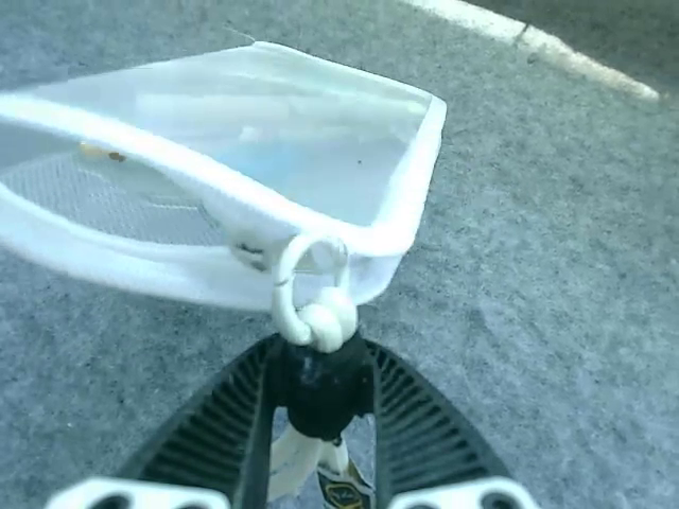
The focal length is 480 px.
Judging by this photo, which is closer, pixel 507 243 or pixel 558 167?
pixel 507 243

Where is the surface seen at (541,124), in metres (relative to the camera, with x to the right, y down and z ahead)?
(0.112, -0.077, 0.284)

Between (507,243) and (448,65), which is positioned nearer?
(507,243)

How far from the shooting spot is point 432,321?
21.6cm

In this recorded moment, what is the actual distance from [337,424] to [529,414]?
115mm

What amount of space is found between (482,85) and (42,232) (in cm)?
26.1

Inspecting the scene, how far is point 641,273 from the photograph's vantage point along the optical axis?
9.10 inches

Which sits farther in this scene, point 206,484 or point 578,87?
point 578,87

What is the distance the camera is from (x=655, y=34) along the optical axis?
0.330 m

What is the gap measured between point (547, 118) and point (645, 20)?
135 mm

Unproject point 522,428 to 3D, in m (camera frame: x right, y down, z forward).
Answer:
(0.068, 0.070, 0.192)

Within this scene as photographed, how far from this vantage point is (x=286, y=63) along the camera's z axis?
0.303 metres

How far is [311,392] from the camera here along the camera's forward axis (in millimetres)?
107

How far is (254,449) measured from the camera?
0.087m

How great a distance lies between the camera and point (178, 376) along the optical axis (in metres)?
0.204

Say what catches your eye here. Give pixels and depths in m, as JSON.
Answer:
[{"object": "small printed tag", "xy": [343, 490], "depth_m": 0.131}]

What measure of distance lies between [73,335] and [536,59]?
311mm

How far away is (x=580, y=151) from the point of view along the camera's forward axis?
27.2 cm
